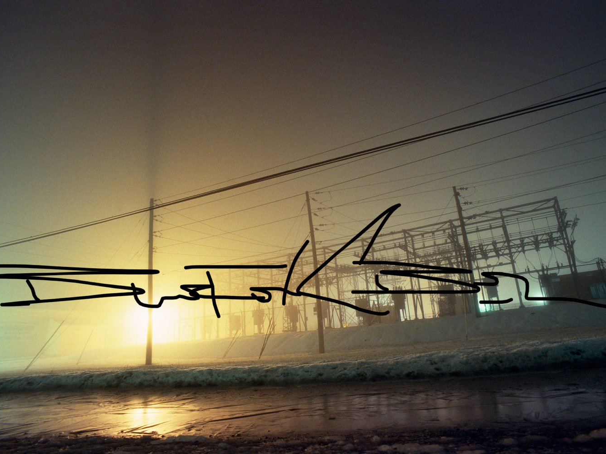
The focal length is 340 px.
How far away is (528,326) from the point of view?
66.5 ft

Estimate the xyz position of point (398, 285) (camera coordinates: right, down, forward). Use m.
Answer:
(10.81, 6.69, 37.62)

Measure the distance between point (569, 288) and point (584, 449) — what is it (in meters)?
29.9

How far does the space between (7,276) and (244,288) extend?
39865mm

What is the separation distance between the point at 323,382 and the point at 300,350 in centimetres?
2242

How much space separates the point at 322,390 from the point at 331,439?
127 inches

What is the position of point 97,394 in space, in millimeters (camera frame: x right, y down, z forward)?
(-4338, 3552, 7236)

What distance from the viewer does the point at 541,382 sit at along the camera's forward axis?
14.1ft

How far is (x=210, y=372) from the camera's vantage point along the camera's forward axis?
25.9 ft

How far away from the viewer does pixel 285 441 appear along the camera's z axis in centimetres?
236

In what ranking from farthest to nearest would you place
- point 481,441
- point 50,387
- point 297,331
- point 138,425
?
point 297,331, point 50,387, point 138,425, point 481,441

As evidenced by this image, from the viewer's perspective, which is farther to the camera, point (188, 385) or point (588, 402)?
point (188, 385)

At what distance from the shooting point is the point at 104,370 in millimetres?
13545

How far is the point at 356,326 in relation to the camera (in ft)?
96.6

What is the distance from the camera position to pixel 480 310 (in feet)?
81.9

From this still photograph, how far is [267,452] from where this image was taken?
209 centimetres

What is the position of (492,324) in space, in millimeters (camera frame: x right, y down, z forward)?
(12539, 6524, 21739)

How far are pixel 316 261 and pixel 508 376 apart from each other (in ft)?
63.0

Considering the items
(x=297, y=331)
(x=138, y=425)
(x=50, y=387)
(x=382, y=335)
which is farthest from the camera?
(x=297, y=331)

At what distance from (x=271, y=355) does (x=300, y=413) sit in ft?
80.1

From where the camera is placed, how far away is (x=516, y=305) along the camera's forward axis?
3127cm

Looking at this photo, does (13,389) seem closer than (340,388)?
No

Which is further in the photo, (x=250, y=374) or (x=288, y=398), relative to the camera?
(x=250, y=374)
